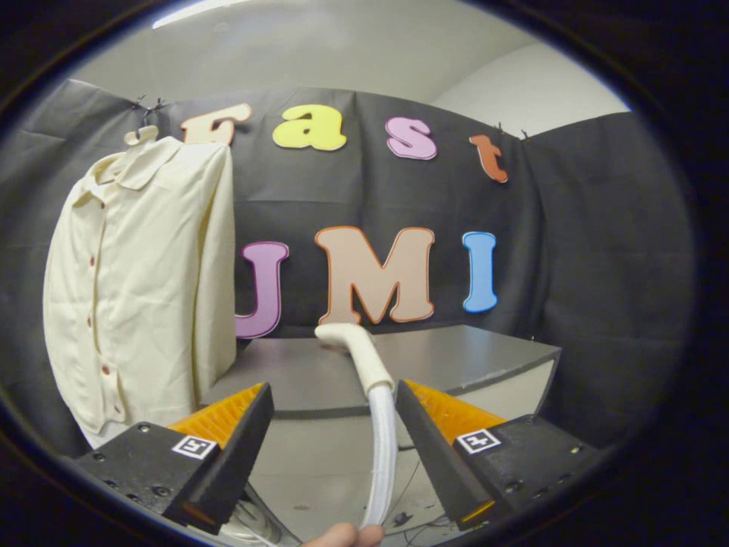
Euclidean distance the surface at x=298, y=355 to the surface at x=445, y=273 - 54.4 centimeters
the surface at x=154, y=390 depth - 19.0 centimeters
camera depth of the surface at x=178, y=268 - 23.6 centimeters
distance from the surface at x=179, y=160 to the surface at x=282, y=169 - 41.1 centimeters
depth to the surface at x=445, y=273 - 76.2 centimeters
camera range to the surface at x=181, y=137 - 54.8 centimeters
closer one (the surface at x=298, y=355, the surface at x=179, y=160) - the surface at x=179, y=160
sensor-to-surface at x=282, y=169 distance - 63.9 centimeters
